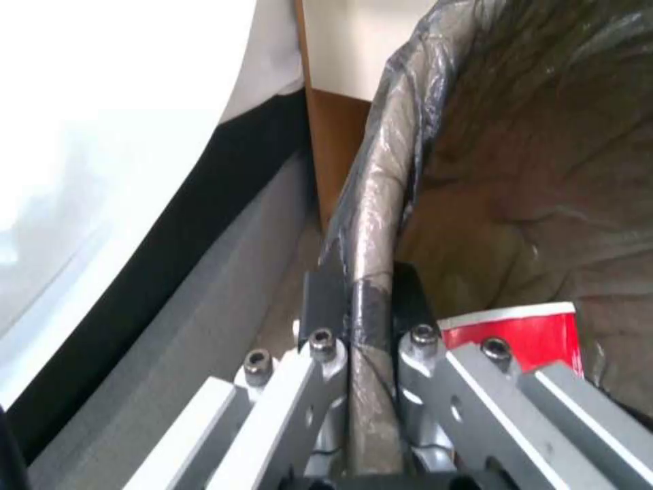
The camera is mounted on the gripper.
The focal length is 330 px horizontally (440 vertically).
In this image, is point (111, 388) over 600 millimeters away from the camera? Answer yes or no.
No.
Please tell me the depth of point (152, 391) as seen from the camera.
404 millimeters.
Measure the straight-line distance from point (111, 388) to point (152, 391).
58 millimeters.
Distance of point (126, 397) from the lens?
372 millimeters.
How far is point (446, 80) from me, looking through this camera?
129 millimeters.
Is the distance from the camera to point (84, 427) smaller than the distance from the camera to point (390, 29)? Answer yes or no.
Yes.
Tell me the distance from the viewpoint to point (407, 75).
126 millimeters.
